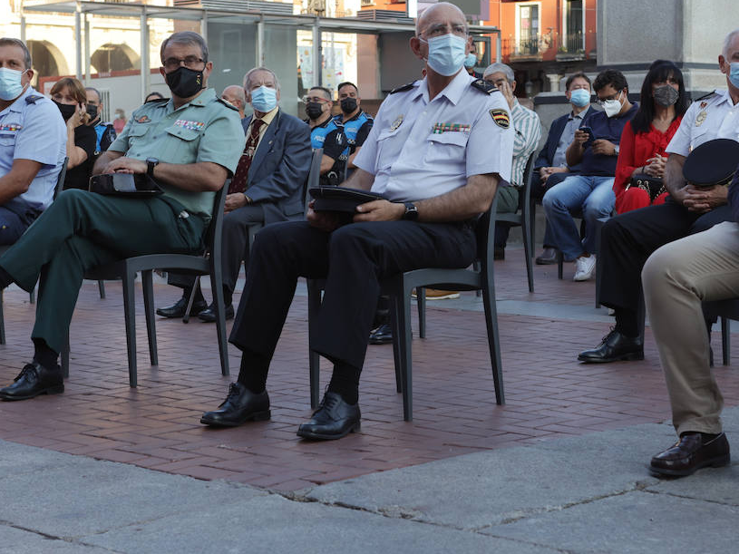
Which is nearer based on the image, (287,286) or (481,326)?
(287,286)

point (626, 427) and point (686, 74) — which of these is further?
point (686, 74)

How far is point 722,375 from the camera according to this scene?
648 cm

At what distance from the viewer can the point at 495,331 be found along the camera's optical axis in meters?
5.87

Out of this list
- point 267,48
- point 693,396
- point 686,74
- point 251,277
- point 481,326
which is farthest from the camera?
point 267,48

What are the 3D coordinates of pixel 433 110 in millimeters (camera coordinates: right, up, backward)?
(245, 636, -5783)

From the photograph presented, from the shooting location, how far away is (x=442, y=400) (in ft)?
19.7

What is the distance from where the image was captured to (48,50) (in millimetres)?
46251

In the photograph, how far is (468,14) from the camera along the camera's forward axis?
100 ft

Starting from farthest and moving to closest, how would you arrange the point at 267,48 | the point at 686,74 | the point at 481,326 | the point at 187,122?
the point at 267,48, the point at 686,74, the point at 481,326, the point at 187,122

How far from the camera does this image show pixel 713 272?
15.0 ft

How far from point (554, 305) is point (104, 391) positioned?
3.66m

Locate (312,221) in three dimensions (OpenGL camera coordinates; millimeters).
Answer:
(-204, 198, -5452)

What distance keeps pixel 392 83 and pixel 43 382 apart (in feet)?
87.7

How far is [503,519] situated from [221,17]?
79.9 ft

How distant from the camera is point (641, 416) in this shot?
18.2 feet

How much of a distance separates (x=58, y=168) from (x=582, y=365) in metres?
2.75

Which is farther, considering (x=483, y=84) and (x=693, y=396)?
(x=483, y=84)

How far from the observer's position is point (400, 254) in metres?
5.34

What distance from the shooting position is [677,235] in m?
6.71

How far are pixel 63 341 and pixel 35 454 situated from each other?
59.8 inches

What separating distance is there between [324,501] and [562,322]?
439 centimetres

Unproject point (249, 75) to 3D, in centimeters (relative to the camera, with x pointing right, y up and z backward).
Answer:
(-78, 131, -988)
